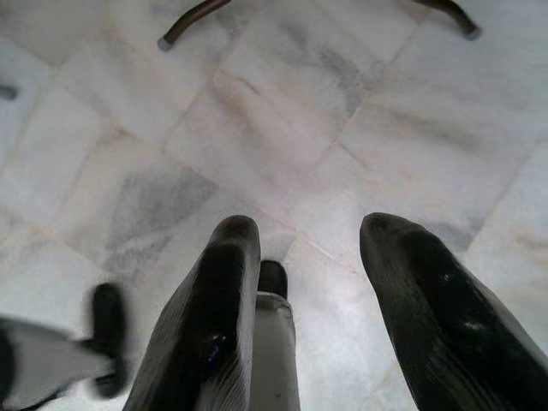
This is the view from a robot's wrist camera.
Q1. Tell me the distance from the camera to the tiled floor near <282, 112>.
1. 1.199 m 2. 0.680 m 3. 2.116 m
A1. 2. 0.680 m

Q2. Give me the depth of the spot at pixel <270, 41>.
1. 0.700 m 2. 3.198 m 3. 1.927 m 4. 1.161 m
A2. 1. 0.700 m

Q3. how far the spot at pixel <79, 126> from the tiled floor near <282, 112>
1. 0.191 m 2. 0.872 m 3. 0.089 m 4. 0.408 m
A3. 4. 0.408 m

